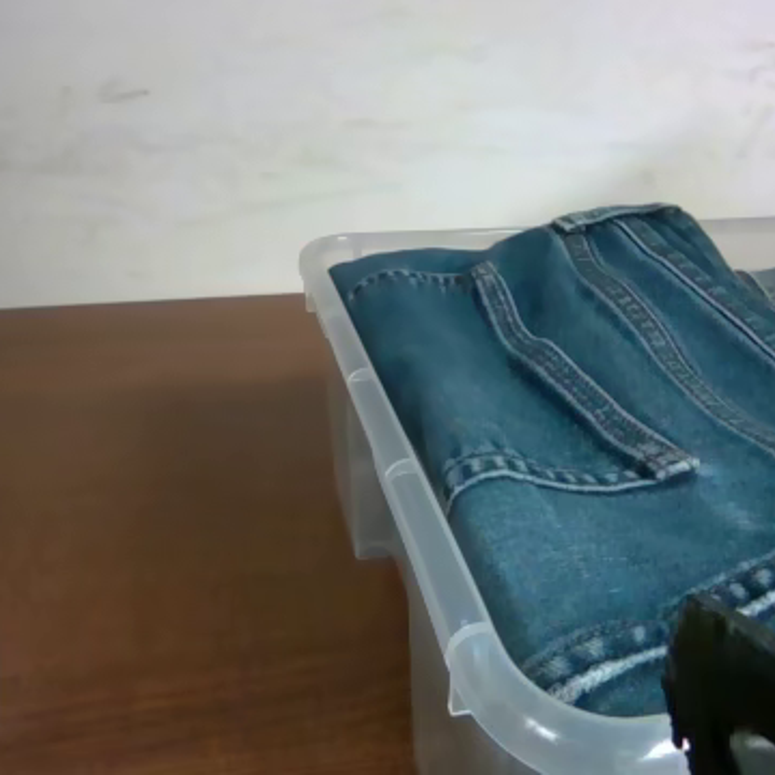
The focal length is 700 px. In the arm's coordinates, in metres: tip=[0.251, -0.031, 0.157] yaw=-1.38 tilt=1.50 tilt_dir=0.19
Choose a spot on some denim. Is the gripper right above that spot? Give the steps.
Denim: at (674, 451)
Where the gripper would land: below the picture
Offset right in the picture: about 0.105 m
Offset up in the picture: about 0.110 m
Picture right, in the arm's axes = (cos(yaw), sin(yaw)) = (cos(-1.38), sin(-1.38)) = (0.190, -0.982)
Picture up, in the arm's axes = (-sin(yaw), cos(yaw)) = (0.982, 0.190)
Move = offset right * picture right + offset up * picture up = 0.105 * (0.190, -0.982) + 0.110 * (0.982, 0.190) = (0.128, -0.082) m
Target = tip + move = (0.251, -0.031) + (0.128, -0.082) = (0.379, -0.113) m
Distance to move = sqrt(0.128^2 + (-0.082)^2) = 0.152 m
Lined up (within 0.02 m)? 0.152 >= 0.02, so no
